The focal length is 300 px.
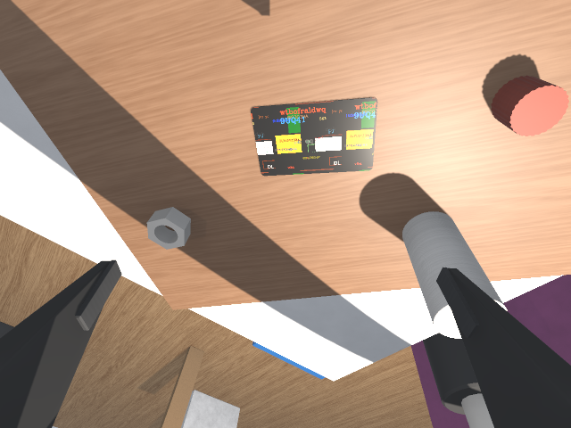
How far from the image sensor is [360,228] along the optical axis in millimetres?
264

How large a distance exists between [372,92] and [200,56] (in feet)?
0.37

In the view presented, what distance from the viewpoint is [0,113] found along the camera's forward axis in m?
0.23

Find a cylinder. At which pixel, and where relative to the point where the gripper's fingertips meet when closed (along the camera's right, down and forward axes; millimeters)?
(435,252), offset (108, 9, 114)

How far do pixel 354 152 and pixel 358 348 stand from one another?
264 mm

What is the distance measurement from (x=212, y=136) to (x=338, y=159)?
9.5 centimetres

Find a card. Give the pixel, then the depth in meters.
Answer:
(316, 136), 0.218 meters

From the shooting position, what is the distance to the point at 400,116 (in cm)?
20.5

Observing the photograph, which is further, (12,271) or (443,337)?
(12,271)

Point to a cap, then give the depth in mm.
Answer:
(529, 105), 172 mm

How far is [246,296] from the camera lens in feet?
1.09

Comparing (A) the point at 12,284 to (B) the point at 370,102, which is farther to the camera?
(A) the point at 12,284

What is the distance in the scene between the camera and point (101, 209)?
27.5 cm

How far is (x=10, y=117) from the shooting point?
0.751ft

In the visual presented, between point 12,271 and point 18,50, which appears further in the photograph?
point 12,271

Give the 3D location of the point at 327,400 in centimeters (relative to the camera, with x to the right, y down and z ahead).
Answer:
(33.3, 146.7, 237.4)

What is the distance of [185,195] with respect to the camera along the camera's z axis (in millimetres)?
259

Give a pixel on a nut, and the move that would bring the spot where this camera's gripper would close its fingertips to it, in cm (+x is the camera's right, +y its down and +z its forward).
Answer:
[166,234], offset (-10.8, 0.0, 17.7)

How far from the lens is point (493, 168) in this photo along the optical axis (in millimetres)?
222

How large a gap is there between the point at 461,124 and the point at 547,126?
0.04 metres

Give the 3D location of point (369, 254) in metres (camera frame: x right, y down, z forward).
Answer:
(0.078, 0.038, 0.281)
